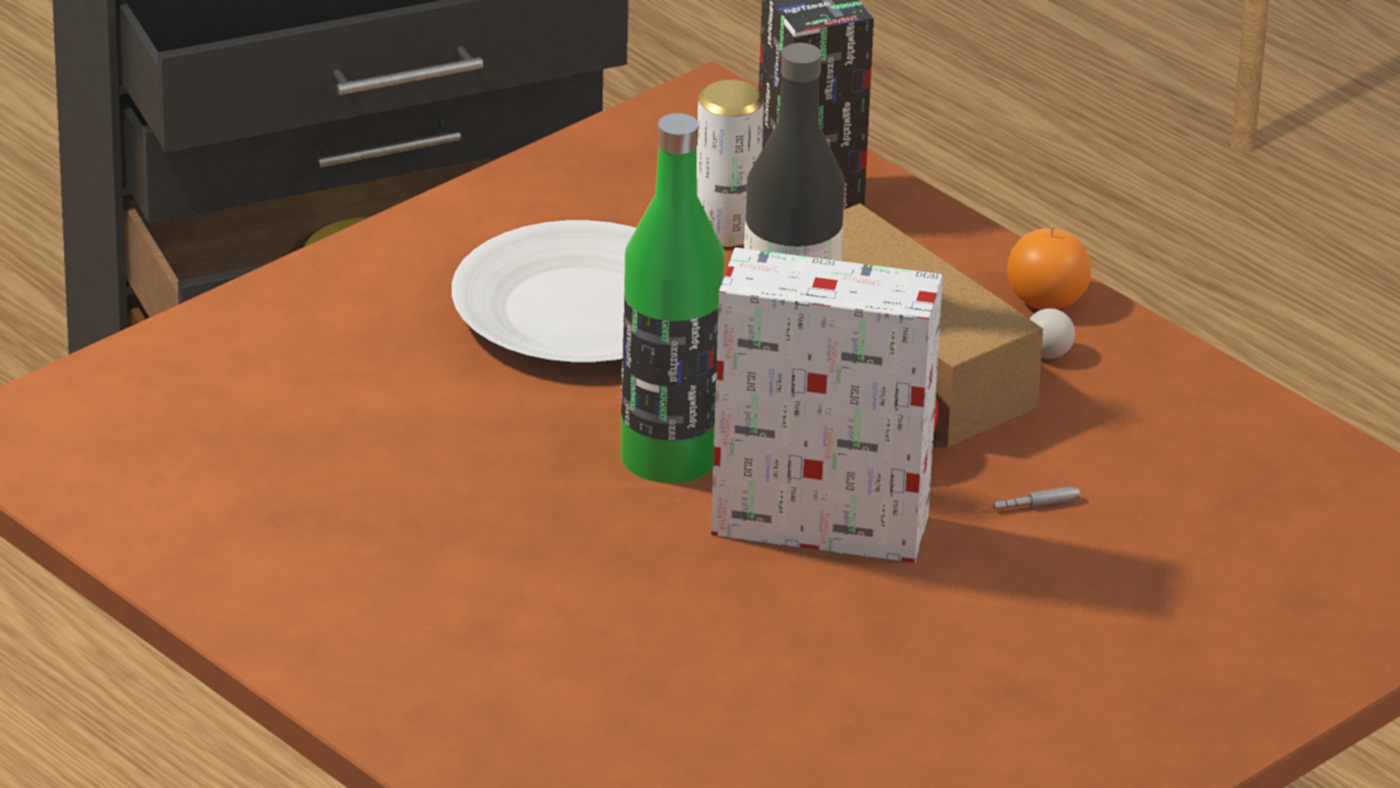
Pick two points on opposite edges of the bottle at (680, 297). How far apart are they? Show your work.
Physical size ~ 7.1 cm
Opposite edges: (624, 295), (718, 300)
Size in the image = sqrt((718 - 624)**2 + (300 - 295)**2) = 94 px
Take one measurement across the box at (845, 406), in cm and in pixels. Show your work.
Physical size ~ 16.4 cm
Opposite edges: (716, 398), (933, 412)
Size in the image = sqrt((933 - 716)**2 + (412 - 398)**2) = 217 px
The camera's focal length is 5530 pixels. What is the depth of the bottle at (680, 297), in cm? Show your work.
Depth = focal length * physical size / size in the image = 5530 * 7.1 / 94 = 417.7 cm
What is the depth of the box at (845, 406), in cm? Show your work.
Depth = focal length * physical size / size in the image = 5530 * 16.4 / 217 = 417.9 cm
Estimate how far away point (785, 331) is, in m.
4.091
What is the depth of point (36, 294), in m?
6.065
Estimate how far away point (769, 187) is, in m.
4.252
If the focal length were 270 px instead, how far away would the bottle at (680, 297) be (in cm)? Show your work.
Depth = focal length * physical size / size in the image = 270 * 7.1 / 94 = 20.4 cm
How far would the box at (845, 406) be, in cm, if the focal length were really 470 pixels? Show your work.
Depth = focal length * physical size / size in the image = 470 * 16.4 / 217 = 35.5 cm
